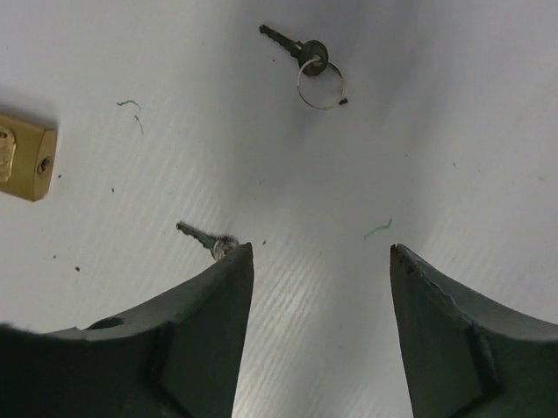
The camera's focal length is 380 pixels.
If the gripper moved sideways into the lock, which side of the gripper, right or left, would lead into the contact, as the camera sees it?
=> Left
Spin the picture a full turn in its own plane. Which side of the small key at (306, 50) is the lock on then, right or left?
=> Left
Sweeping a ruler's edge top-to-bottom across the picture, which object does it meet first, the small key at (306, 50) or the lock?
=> The small key
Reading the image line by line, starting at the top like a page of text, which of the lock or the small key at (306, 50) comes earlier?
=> The small key
